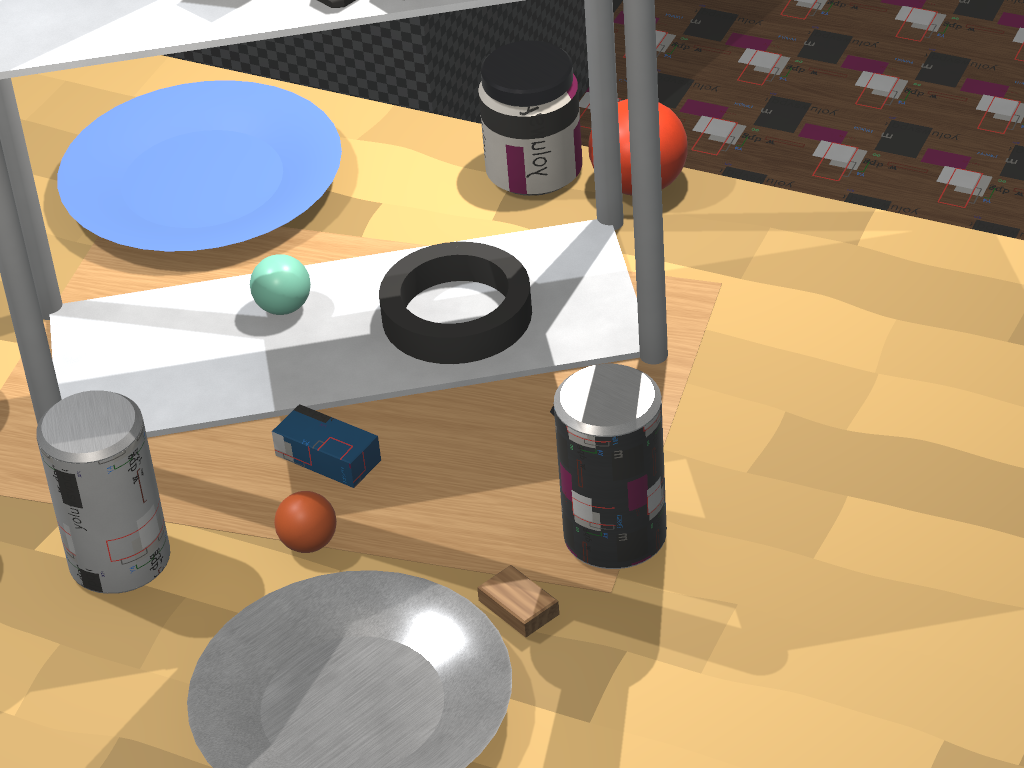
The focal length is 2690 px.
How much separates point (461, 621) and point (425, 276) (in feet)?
1.116

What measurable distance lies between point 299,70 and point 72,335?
1418mm

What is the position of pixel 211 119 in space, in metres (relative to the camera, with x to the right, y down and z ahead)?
(-0.234, -0.206, 2.091)

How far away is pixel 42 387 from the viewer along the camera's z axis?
1.772 m

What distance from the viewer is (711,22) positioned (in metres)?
3.800

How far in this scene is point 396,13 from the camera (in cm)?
164.3

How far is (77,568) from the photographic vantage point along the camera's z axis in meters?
1.708

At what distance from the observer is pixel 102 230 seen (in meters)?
1.977

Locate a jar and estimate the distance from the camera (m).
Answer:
(530, 118), 1.950 m

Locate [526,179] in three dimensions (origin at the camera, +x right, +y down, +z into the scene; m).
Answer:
(0.011, -0.151, 1.987)

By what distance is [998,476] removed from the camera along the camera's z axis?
5.723 ft

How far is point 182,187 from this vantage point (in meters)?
2.033

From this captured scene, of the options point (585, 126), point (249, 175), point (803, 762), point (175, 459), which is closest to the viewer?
point (803, 762)

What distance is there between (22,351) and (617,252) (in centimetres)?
44.1

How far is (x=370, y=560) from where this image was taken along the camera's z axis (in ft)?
5.659

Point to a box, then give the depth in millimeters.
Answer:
(326, 445), 1774 millimeters

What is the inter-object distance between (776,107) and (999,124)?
29.8 cm

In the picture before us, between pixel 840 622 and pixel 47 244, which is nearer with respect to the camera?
pixel 840 622

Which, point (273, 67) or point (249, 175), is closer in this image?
point (249, 175)
